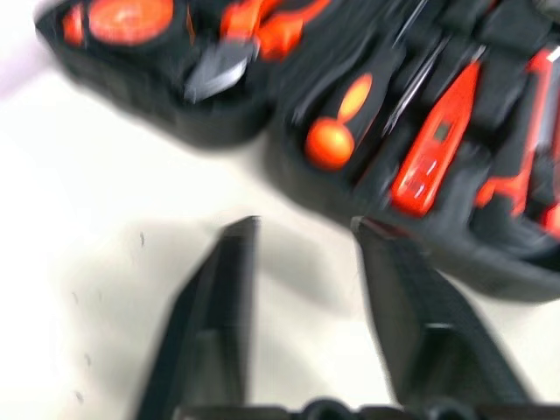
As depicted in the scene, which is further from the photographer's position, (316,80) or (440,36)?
(440,36)

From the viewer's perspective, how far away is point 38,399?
0.105 m

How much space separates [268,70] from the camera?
0.530 ft

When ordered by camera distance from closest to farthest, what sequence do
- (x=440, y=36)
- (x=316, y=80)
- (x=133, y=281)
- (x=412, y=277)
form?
(x=412, y=277)
(x=133, y=281)
(x=316, y=80)
(x=440, y=36)

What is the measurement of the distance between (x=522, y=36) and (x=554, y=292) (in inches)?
6.00

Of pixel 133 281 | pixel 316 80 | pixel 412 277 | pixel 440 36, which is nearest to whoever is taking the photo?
pixel 412 277

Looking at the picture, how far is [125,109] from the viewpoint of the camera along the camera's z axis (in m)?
0.169

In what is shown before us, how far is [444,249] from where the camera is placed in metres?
0.126

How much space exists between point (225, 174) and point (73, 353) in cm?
8.6

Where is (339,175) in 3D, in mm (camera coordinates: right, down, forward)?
(25, -14, 140)

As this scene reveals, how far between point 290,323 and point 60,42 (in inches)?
6.54

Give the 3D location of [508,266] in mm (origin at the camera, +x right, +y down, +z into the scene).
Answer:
(82, 20, 121)

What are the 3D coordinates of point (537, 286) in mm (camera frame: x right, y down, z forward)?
(93, 27, 122)

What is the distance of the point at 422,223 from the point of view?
0.418ft

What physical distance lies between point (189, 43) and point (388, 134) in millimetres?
104

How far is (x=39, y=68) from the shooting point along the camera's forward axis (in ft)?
0.595

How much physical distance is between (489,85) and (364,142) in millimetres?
75

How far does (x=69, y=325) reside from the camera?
118mm

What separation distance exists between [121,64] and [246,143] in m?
0.067

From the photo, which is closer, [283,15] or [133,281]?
[133,281]

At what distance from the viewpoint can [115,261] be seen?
0.130 m

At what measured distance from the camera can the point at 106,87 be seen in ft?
0.551
